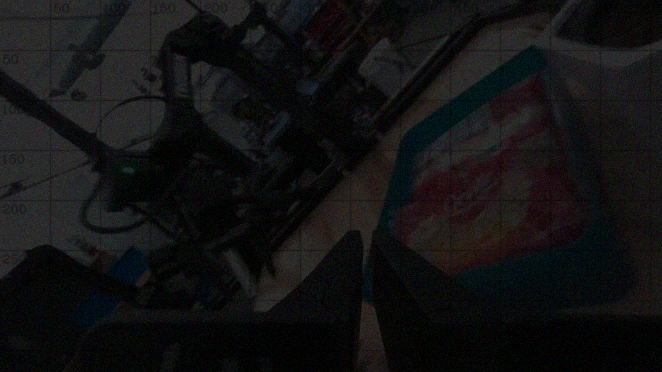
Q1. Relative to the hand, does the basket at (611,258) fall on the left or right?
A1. right

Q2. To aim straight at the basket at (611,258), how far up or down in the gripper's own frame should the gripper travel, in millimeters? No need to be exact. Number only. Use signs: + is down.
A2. 48

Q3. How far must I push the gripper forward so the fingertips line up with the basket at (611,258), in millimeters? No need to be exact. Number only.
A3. 67

